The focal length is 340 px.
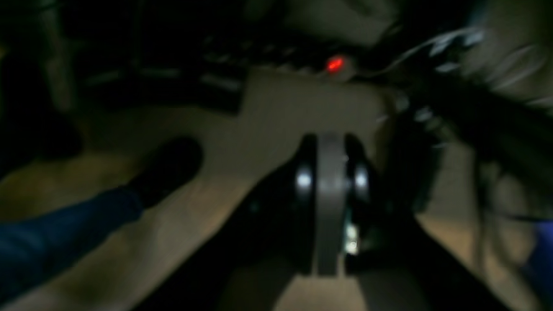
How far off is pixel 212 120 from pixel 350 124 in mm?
268

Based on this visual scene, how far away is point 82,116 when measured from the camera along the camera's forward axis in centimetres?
73.4

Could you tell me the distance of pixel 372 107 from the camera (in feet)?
2.019

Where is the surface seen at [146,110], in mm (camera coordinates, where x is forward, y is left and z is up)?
(707, 248, 86)

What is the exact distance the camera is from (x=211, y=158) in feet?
2.339

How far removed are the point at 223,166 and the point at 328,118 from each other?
0.238m

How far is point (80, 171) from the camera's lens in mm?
778

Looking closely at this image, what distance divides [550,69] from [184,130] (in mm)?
678

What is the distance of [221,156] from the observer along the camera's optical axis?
70.8 cm

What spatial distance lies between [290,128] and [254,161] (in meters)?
0.104

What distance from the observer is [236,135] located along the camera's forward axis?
0.687 m

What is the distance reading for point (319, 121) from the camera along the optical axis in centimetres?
64.7

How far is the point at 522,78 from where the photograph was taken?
0.540 metres

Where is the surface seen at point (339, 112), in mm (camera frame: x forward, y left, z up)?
(633, -121, 80)

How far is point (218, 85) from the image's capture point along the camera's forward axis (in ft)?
2.152

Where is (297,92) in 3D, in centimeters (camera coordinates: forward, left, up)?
(63.7, -4.2, 11.7)
